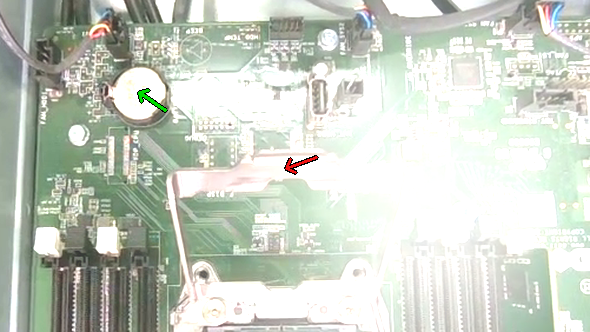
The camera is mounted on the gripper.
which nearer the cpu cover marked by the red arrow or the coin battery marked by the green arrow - the cpu cover
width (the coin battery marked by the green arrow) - 22 millimeters
